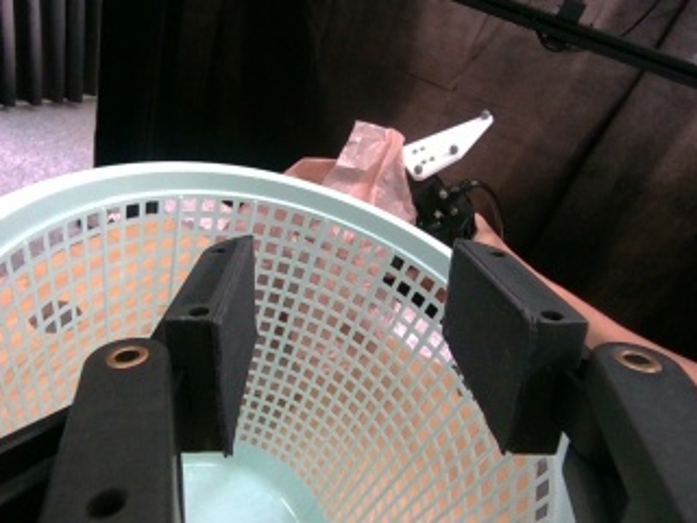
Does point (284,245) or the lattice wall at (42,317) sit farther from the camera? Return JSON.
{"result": "point (284,245)"}
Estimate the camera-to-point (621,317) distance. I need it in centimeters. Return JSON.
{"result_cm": 126.3}
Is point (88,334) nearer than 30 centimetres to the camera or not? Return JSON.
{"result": true}
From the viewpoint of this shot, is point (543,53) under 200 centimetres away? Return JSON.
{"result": true}
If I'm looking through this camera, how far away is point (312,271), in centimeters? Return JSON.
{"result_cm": 30.2}
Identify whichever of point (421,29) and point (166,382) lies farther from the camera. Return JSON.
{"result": "point (421,29)"}
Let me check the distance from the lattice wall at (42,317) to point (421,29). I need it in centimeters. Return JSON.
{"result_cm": 118.3}
